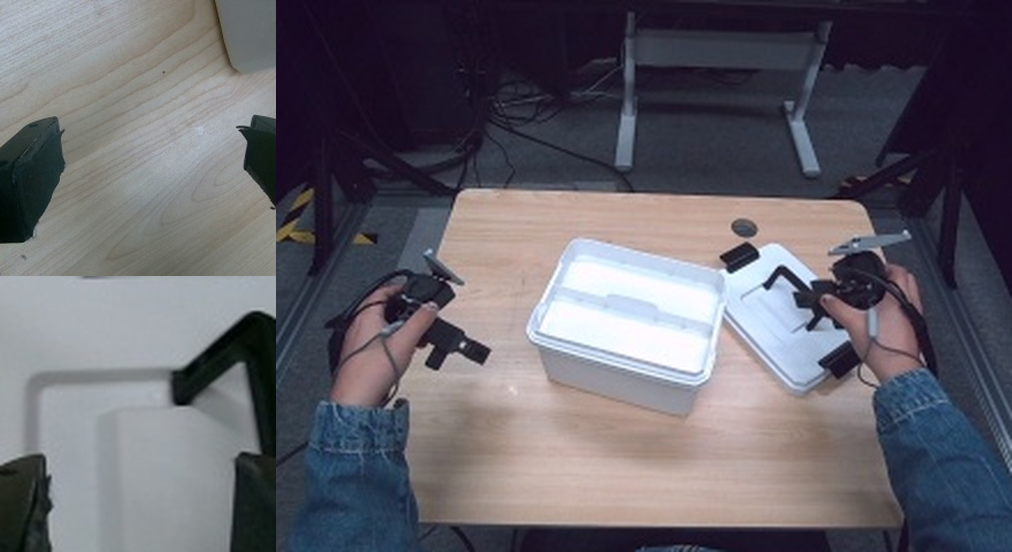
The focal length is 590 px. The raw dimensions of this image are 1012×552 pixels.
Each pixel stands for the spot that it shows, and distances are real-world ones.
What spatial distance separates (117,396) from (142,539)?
0.178ft

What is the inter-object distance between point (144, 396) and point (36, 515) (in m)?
0.133

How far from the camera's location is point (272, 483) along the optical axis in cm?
9.1

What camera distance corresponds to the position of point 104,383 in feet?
0.713

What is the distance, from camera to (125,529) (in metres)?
0.191

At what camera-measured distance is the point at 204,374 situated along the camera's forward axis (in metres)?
0.199

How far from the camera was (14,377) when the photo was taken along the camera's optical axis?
21.3cm

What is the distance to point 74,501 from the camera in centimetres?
19.7

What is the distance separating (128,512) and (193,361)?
56mm

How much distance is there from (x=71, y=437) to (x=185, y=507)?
4.7 cm

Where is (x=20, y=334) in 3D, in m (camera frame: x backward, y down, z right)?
(-0.221, -0.030, -0.044)

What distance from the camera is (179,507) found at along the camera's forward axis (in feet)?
0.636

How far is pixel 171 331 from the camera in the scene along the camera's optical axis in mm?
224

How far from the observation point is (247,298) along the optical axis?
0.764 ft

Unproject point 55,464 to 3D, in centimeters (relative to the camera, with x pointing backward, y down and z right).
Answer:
(-20.4, 1.8, -2.9)

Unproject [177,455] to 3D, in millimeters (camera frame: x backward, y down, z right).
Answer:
(-202, 15, 13)
